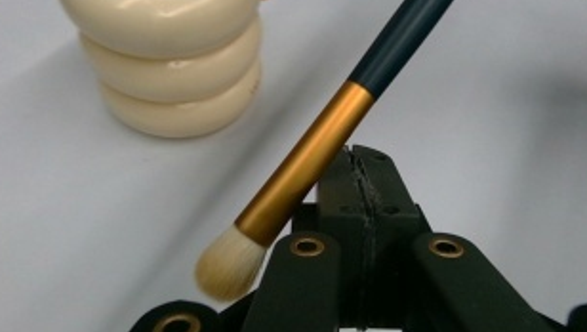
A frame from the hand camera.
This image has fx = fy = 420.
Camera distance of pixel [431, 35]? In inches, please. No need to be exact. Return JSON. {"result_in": 14}
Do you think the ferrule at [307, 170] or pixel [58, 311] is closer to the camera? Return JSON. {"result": "ferrule at [307, 170]"}
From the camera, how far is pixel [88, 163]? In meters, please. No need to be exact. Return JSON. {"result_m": 0.26}
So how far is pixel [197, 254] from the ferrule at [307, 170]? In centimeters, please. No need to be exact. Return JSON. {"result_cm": 15}
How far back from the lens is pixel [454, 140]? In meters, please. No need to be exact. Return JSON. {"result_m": 0.29}
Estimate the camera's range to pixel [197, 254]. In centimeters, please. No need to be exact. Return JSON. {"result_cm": 23}
